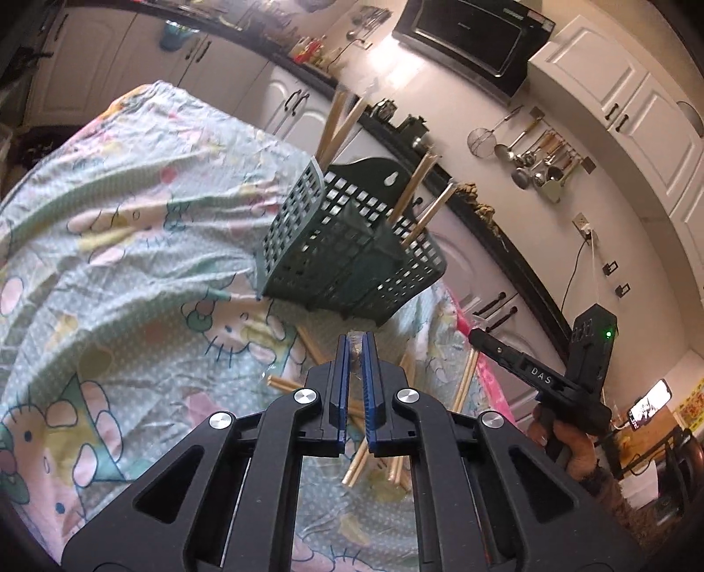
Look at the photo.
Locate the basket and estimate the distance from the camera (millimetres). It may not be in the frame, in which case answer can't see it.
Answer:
347,247, 231 millimeters
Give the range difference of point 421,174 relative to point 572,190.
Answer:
Approx. -659 millimeters
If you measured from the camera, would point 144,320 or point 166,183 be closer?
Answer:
Point 144,320
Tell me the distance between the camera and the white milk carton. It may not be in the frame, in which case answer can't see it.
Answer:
can't see it
